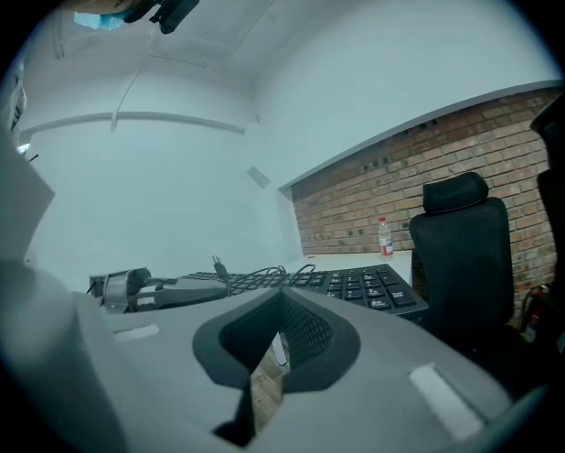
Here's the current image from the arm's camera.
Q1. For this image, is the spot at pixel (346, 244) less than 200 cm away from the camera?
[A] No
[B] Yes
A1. [B]

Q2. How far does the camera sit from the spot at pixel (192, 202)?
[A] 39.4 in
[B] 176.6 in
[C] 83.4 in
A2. [A]

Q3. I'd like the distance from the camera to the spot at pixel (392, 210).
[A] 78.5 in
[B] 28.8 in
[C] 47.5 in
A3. [B]

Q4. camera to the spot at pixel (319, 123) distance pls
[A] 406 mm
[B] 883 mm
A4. [B]

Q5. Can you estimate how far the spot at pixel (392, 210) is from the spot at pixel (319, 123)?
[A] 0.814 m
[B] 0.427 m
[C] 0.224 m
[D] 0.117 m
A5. [A]

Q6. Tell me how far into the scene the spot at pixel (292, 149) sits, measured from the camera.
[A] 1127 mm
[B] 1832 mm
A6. [A]

